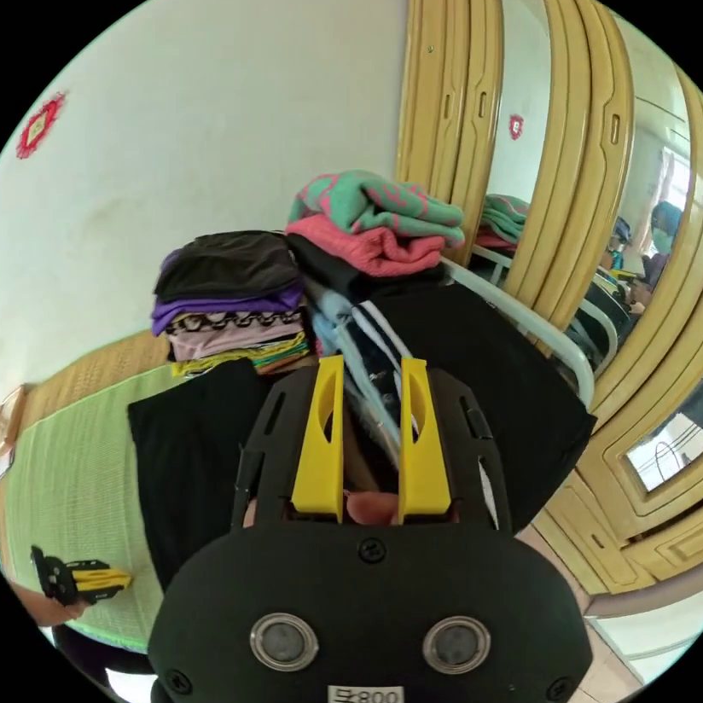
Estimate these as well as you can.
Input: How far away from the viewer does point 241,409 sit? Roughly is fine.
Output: 35 cm.
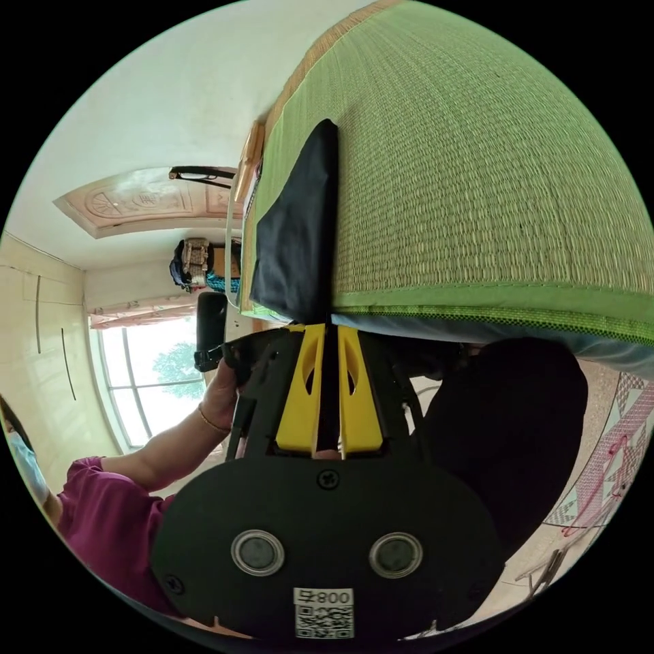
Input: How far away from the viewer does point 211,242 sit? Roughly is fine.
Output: 317 cm.
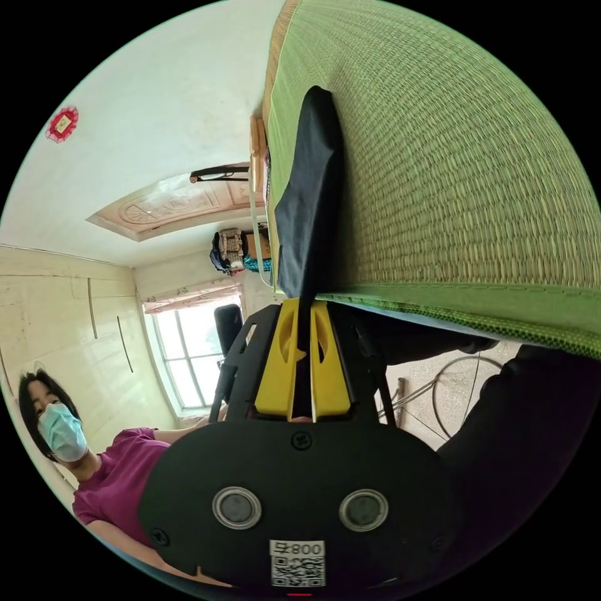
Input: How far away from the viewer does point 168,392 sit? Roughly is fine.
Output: 459 cm.
